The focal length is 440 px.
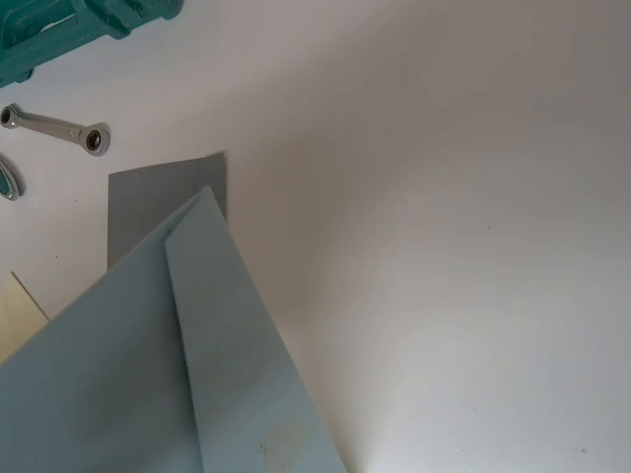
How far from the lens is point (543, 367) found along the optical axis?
246mm

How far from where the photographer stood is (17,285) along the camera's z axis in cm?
35.7

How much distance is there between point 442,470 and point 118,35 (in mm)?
365

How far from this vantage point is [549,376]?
245 millimetres

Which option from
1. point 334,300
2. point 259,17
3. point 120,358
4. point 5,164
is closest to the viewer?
point 120,358

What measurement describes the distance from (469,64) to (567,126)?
0.06m

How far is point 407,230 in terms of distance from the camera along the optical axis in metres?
0.27

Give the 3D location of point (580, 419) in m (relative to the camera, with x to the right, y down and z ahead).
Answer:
(0.127, 0.085, 0.239)

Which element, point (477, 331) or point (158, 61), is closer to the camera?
point (477, 331)

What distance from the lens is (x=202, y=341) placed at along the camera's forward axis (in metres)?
0.13

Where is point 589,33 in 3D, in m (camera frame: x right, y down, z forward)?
(0.137, -0.097, 0.264)

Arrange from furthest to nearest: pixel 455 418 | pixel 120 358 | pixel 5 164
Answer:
pixel 5 164 > pixel 455 418 > pixel 120 358

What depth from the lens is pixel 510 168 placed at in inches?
10.38

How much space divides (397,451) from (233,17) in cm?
29.4

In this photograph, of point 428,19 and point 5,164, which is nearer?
point 428,19

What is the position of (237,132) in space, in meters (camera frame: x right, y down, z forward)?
(-0.058, -0.069, 0.311)

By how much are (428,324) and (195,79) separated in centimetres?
23.0

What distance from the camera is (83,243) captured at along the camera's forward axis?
13.29 inches

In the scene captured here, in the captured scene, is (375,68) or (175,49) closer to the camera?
(375,68)

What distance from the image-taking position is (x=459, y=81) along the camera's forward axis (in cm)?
27.7

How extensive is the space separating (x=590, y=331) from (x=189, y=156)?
0.853 ft

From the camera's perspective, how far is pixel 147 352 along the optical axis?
0.371ft

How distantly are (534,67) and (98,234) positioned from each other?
0.31 m
